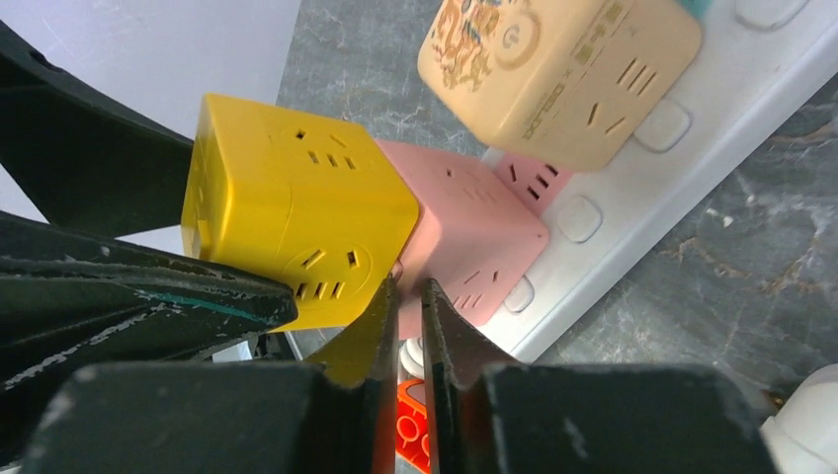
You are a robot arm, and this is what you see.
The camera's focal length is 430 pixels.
In a right-to-left scan of the image, is the white adapter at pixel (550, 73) met before or after the midpoint? Answer in JSON.
Answer:
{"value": "before"}
Which side should I shove the white adapter from, left or right, so it slides out of the frame across the more distant side edge? Answer in JSON.
Answer:
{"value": "right"}
If the photo is revealed on screen with a downward wipe, which of the yellow cube at pixel (300, 206) or the white adapter shows up first? Answer in JSON.
Answer:
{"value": "the white adapter"}
Which is nearer to bumping into the bottom border of the picture: the yellow cube at pixel (300, 206) or the white adapter? Answer in JSON.
Answer:
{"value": "the yellow cube"}
